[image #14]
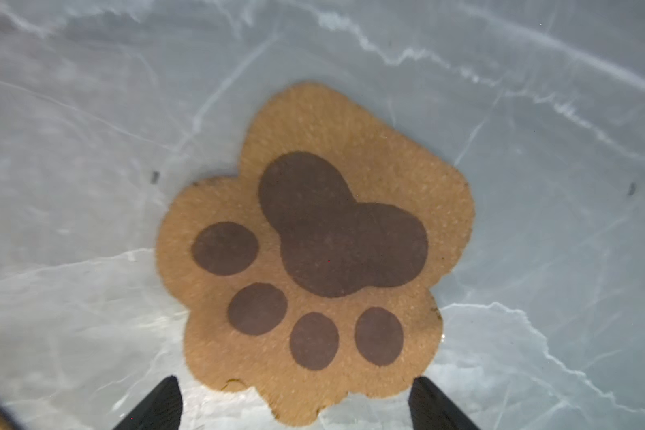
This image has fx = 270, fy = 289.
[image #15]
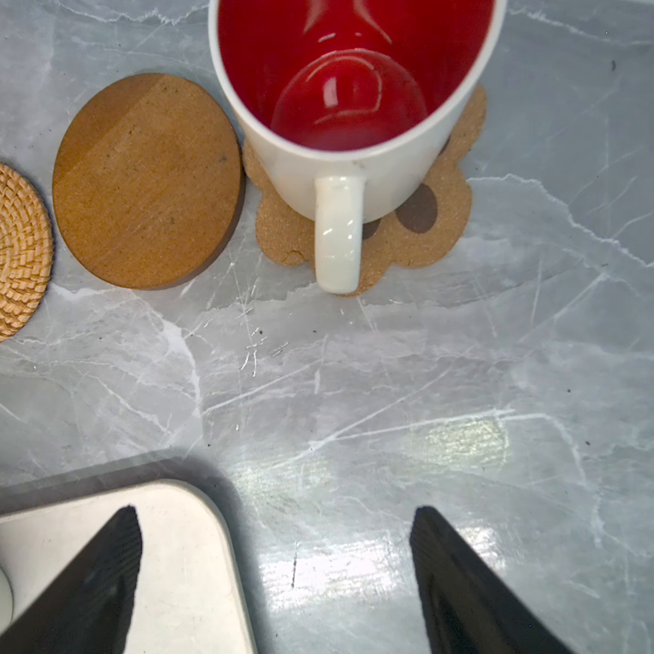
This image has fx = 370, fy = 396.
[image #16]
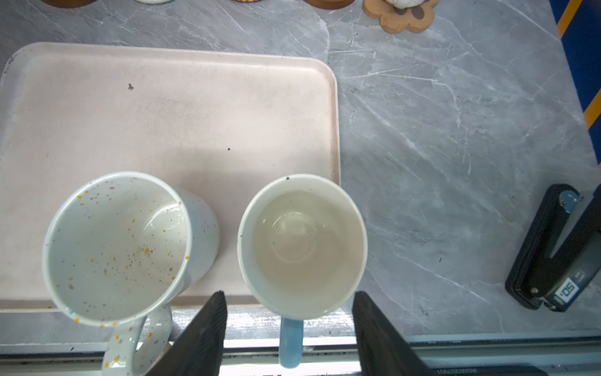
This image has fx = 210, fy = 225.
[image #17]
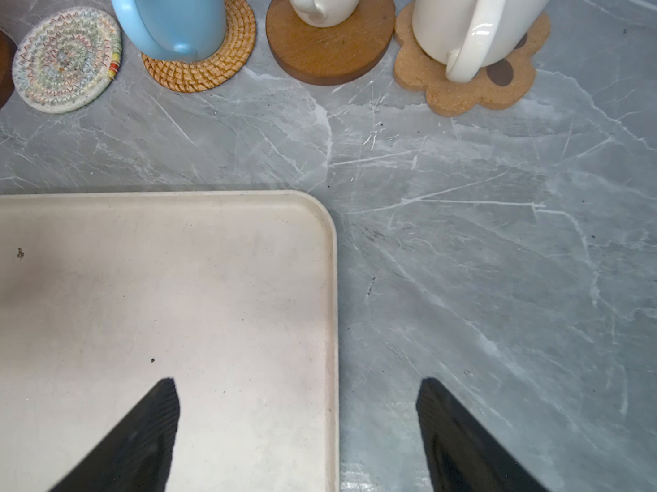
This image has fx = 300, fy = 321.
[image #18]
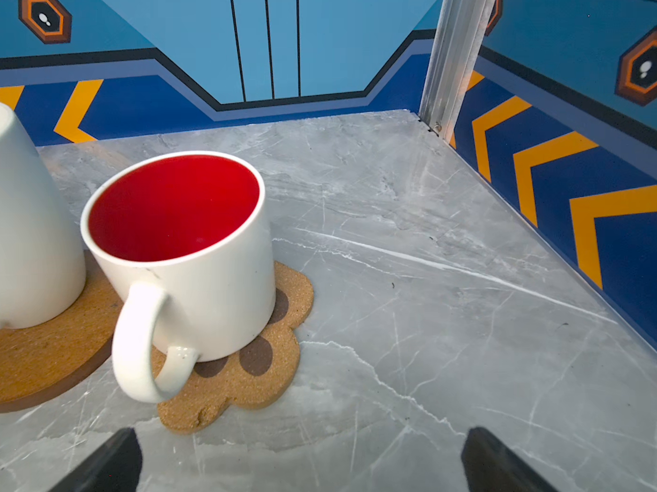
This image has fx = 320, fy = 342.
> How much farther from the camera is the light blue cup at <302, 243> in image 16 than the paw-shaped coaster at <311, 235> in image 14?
12.6 cm.
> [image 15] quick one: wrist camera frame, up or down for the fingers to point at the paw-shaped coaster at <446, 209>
Up.
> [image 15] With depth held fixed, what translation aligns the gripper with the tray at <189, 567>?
Left: 4.8 cm and down: 11.3 cm.
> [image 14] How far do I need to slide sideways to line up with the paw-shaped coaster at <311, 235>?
Right: 0.6 cm.
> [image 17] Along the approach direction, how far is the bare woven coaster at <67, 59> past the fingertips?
About 25.3 cm.
